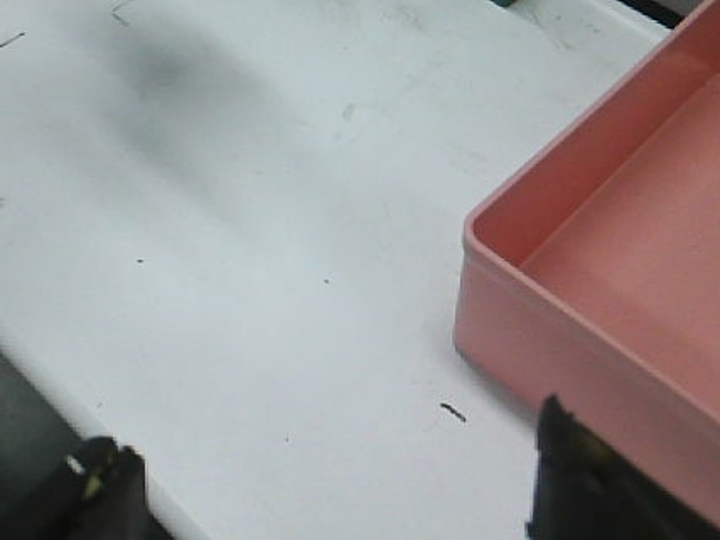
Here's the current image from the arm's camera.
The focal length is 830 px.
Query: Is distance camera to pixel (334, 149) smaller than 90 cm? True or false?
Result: True.
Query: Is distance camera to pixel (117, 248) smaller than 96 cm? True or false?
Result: True.
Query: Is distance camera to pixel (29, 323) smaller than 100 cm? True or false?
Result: True.
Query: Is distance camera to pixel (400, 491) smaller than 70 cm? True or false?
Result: True.
